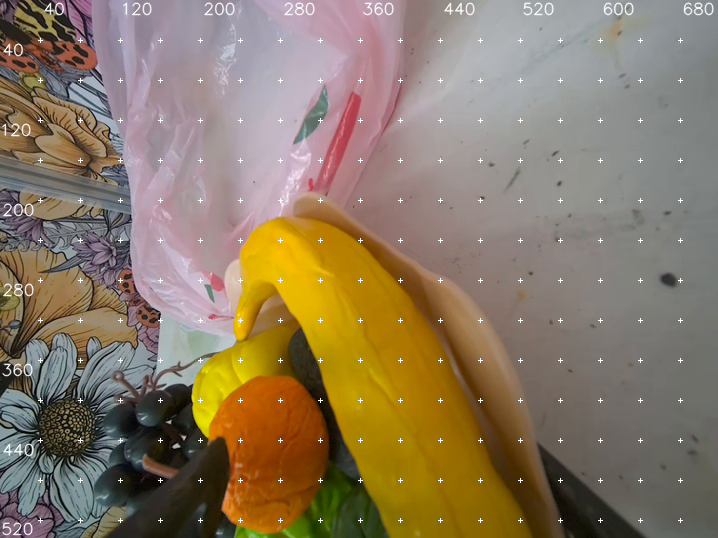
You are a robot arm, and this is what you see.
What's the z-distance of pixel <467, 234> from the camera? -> 0.151 metres
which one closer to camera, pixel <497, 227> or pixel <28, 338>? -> pixel <497, 227>
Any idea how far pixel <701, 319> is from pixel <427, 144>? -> 0.136 metres
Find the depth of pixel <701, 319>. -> 0.089 metres
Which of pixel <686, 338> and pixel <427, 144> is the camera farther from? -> pixel <427, 144>
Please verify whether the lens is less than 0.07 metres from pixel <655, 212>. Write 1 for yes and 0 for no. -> 0
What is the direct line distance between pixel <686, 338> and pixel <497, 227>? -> 0.073 metres
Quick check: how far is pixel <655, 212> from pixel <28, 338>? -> 0.885 metres
